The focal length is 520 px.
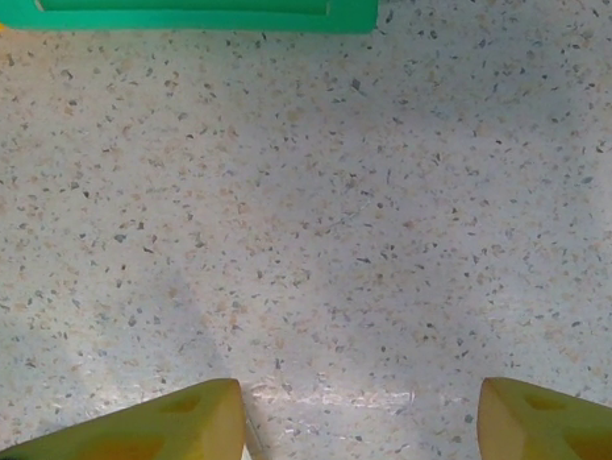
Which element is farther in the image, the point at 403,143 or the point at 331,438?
the point at 331,438

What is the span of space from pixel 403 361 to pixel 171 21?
15.3 cm

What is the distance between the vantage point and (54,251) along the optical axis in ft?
0.702

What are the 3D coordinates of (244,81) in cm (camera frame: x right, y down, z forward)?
(-2.3, -5.7, 19.8)

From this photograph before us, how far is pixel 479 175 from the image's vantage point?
7.76 inches

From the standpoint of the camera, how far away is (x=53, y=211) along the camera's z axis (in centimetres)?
21.1

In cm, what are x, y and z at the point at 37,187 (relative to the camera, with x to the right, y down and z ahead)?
(-10.5, -1.7, 21.0)

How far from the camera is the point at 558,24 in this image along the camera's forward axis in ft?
0.610

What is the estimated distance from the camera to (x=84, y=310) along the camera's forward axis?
8.54 inches

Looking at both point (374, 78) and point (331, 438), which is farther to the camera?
point (331, 438)

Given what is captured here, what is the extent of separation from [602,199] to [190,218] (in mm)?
164

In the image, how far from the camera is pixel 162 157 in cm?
20.5

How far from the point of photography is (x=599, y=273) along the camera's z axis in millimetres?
199

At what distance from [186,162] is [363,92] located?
0.243ft

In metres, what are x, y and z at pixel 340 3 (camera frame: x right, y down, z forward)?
(0.011, -0.070, 0.156)

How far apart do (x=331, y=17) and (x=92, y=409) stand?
0.596ft

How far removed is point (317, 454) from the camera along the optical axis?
8.64 inches

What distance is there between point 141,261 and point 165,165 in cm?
4.0

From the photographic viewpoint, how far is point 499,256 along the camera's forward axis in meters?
0.201

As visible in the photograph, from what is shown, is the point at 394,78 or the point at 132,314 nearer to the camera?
the point at 394,78

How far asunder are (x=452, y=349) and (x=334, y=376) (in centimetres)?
4.9
